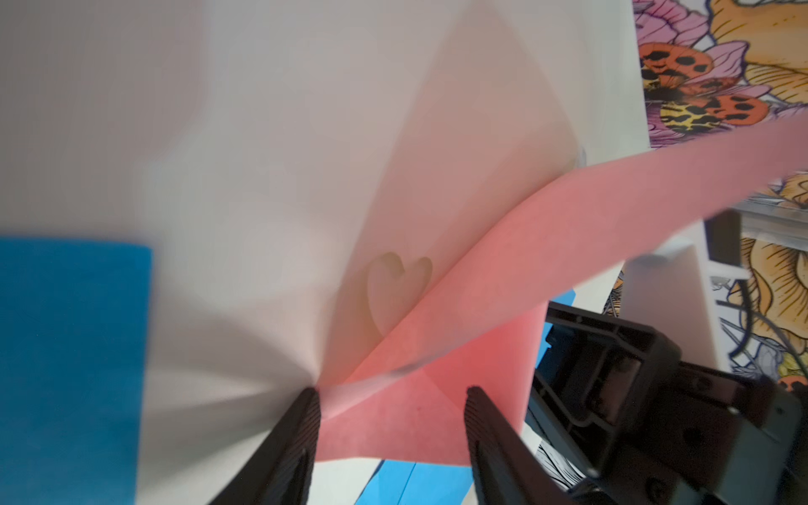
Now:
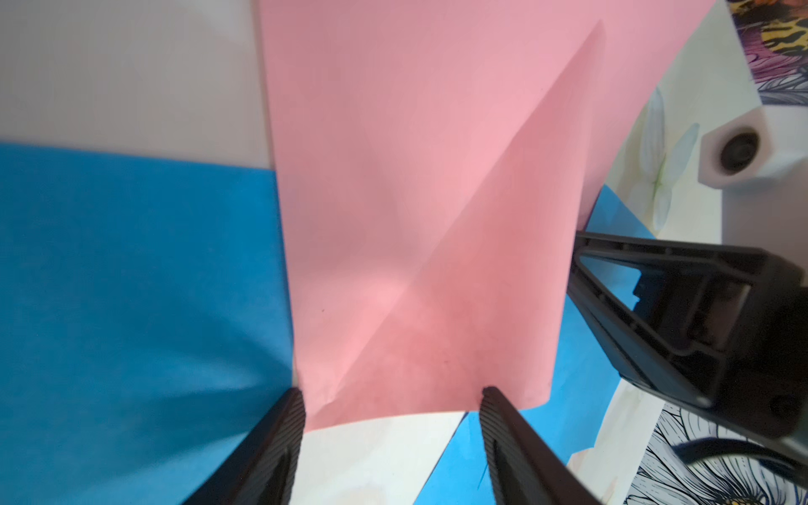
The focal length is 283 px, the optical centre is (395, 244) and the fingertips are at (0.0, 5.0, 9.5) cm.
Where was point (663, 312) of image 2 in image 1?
[568, 378]
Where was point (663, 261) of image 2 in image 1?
[573, 328]
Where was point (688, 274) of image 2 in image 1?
[592, 340]
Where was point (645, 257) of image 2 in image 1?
[559, 322]
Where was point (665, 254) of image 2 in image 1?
[576, 322]
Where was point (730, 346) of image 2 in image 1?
[619, 420]
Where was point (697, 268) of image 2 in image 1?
[600, 338]
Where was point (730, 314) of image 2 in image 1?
[622, 387]
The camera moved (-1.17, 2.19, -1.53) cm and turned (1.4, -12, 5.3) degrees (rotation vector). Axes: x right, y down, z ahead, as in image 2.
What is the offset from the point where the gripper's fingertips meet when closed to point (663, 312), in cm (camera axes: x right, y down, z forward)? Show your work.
Same point in image 1: (568, 378)
Lens distortion: small, but non-square pixels can throw off triangulation
Depth ≈ 13.0 cm
Right of the camera = (x - centre x) * depth / focal length = (663 - 395) * 13.0 / 283 = 12.3 cm
Down from the camera = (y - centre y) * depth / focal length = (312 - 244) * 13.0 / 283 = 3.1 cm
From the fingertips = (right, down, depth) - fingertips = (12.3, 3.1, 13.0) - (0.0, 5.0, 9.5) = (12.3, -1.9, 3.5) cm
Is that point where the fingertips would close? no
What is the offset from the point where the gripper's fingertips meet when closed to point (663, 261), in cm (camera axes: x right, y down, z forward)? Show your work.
Same point in image 1: (573, 328)
Lens distortion: small, but non-square pixels can throw off triangulation
Depth ≈ 13.2 cm
Right of the camera = (x - centre x) * depth / focal length = (663 - 395) * 13.2 / 283 = 12.5 cm
Down from the camera = (y - centre y) * depth / focal length = (261 - 244) * 13.2 / 283 = 0.8 cm
From the fingertips = (right, down, depth) - fingertips = (12.5, 0.8, 13.2) - (0.0, 5.0, 9.5) = (12.5, -4.2, 3.7) cm
Is that point where the fingertips would close? no
